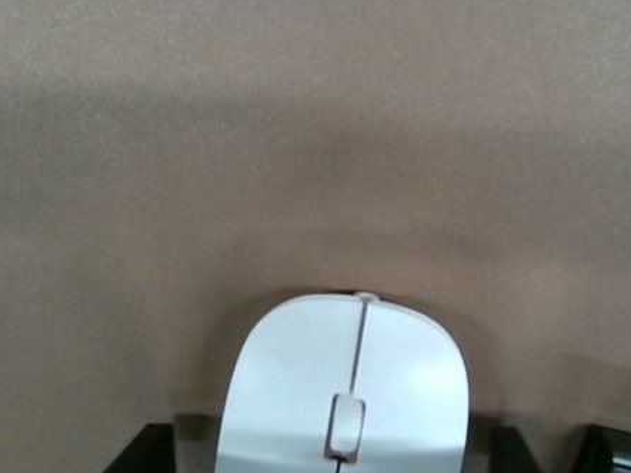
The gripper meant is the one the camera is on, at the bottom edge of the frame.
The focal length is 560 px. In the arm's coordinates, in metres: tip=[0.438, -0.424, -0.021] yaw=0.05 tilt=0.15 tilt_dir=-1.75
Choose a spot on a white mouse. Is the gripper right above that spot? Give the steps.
White mouse: pixel (341, 453)
Spot straight below the gripper: (332, 461)
Error right in the picture ≈ 0.007 m
Error up in the picture ≈ 0.028 m
Picture right, in the arm's axes = (cos(yaw), sin(yaw)) = (cos(0.05), sin(0.05)) = (0.999, 0.050)
Picture up, in the arm's axes = (-sin(yaw), cos(yaw)) = (-0.050, 0.999)
Move = error right × picture right + error up × picture up = 0.007 × (0.999, 0.050) + 0.028 × (-0.050, 0.999) = (0.006, 0.028) m
Goal = tip + move = (0.438, -0.424) + (0.006, 0.028) = (0.444, -0.396) m
Length of the move = √(0.006² + 0.028²) = 0.029 m
Lined up (within 0.02 m)? 0.029 ≥ 0.02, so no
